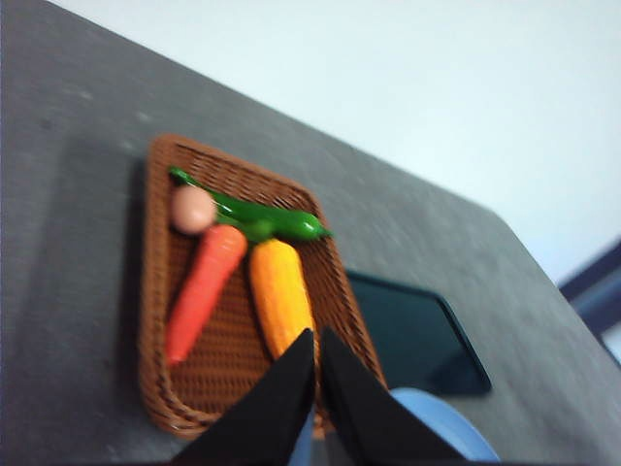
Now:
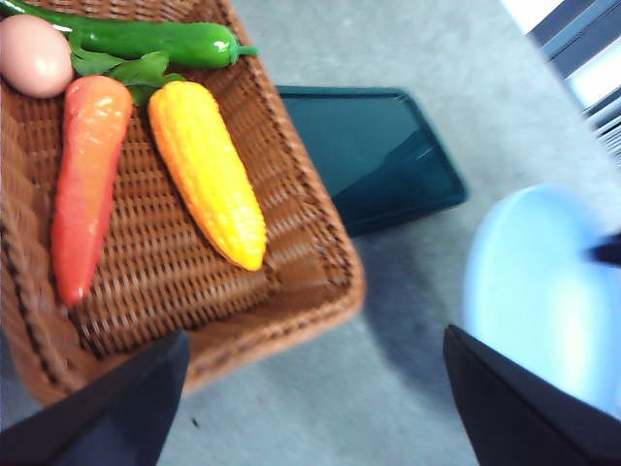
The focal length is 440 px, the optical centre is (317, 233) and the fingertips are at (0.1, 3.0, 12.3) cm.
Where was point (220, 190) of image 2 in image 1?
[290, 314]
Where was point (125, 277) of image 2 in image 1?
[206, 364]
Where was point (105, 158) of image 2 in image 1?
[218, 275]
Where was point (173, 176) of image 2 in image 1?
[258, 300]
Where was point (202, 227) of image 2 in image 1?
[270, 340]
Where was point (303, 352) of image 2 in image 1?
out of view
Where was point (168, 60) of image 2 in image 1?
[272, 228]
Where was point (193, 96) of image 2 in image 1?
[285, 251]
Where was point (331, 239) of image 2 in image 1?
[368, 370]
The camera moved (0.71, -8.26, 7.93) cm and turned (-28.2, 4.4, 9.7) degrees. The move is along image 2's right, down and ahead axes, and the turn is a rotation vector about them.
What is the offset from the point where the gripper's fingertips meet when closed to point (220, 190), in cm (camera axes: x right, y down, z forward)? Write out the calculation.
Match in image 1: (290, 314)
Lens distortion: small
Without the rotation = (290, 314) rotated by (28.2, -4.4, -9.7) degrees = (249, 99)
Shift in y = 99 - 190 = -91 px
Pixels from centre = 99 - 233 = -134 px
Depth = (focal length * move down - pixels from centre * move ahead) / shift = (440 * (-8.26) - (-134) * 7.93) / (-91) = (-3634.4 - (-1062.62)) / (-91) = -2571.78 / (-91) = 28.3 cm
Right of the camera = (x - centre x) * depth / focal length = (220 - 317) * 28.3 / 440 = -6.2 cm
Down from the camera = (y - centre y) * depth / focal length = (190 - 233) * 28.3 / 440 = -2.8 cm
From the fingertips = (right, down, depth) - fingertips = (-6.2, -2.8, 28.3) - (0.1, 3.0, 12.3) = (-6.3, -5.8, 16.0) cm
Would closing now pinch that exact spot? no
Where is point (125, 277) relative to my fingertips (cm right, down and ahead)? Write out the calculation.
Match in image 1: (206, 364)
Lens distortion: small
Without the rotation = (206, 364) rotated by (28.2, -4.4, -9.7) degrees = (178, 164)
Shift in y = 164 - 277 = -113 px
Pixels from centre = 164 - 233 = -69 px
Depth = (focal length * move down - pixels from centre * move ahead) / shift = (440 * (-8.26) - (-69) * 7.93) / (-113) = (-3634.4 - (-547.17)) / (-113) = -3087.23 / (-113) = 27.3 cm
Right of the camera = (x - centre x) * depth / focal length = (125 - 317) * 27.3 / 440 = -11.9 cm
Down from the camera = (y - centre y) * depth / focal length = (277 - 233) * 27.3 / 440 = 2.7 cm
From the fingertips = (right, down, depth) - fingertips = (-11.9, 2.7, 27.3) - (0.1, 3.0, 12.3) = (-12.0, -0.3, 15.0) cm
Would closing now pinch that exact spot? no
